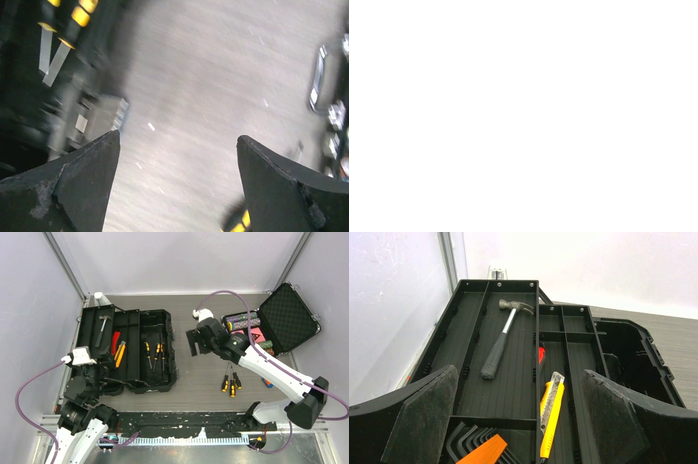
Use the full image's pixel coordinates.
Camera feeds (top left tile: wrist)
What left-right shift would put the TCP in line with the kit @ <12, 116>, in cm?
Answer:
25.0 cm left
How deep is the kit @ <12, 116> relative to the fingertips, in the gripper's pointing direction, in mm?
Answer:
136 mm
